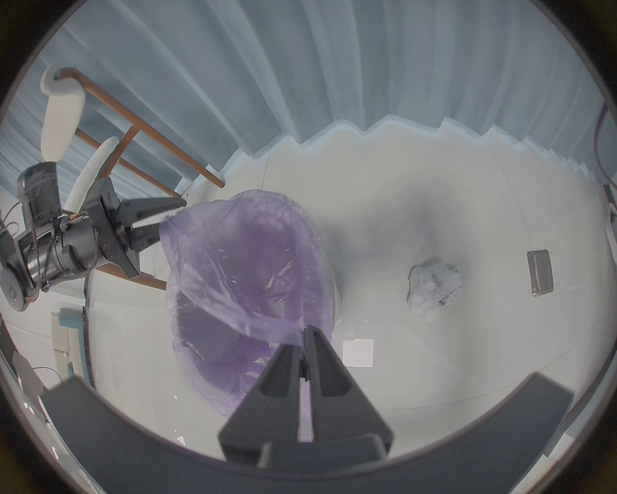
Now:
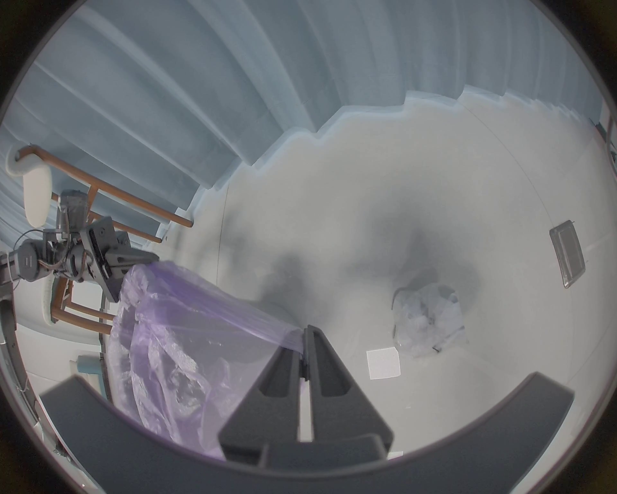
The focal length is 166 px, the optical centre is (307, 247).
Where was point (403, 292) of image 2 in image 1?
[418, 267]
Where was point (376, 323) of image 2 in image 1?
[396, 287]
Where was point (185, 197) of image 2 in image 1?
[221, 159]
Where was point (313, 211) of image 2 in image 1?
[355, 196]
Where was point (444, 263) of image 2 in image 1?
[447, 254]
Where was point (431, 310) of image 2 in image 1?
[439, 278]
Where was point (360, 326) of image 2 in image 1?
[384, 288]
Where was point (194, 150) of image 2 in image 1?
[248, 115]
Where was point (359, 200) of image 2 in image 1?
[393, 196]
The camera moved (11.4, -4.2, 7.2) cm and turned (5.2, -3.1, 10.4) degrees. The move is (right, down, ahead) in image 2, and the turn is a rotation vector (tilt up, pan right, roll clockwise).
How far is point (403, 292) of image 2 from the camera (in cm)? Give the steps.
Match in image 1: (418, 267)
Lens distortion: too large to triangulate
Depth ≈ 22.2 cm
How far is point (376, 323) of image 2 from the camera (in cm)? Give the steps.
Match in image 1: (396, 287)
Lens distortion: too large to triangulate
Depth ≈ 23.5 cm
